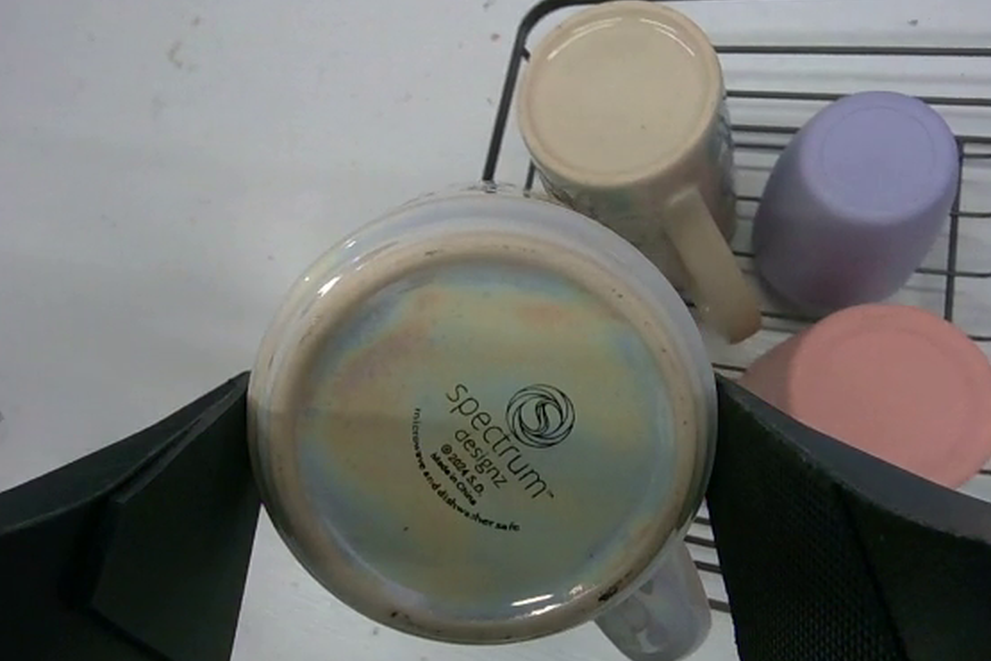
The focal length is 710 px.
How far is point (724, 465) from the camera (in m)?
0.12
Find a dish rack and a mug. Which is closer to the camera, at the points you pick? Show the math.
Dish rack: pixel (979, 276), depth ≈ 34.2 cm
Mug: pixel (483, 392), depth ≈ 11.6 cm
Depths: 11.6 < 34.2
Answer: mug
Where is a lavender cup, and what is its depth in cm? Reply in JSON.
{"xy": [859, 192], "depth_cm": 24.9}
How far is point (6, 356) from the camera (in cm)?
52.4
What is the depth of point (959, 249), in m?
0.35
